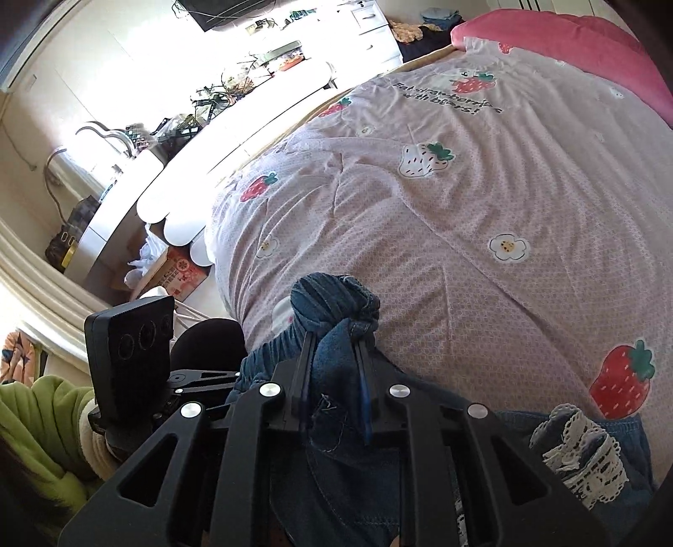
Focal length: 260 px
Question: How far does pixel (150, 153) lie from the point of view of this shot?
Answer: Somewhere near 81.1 centimetres.

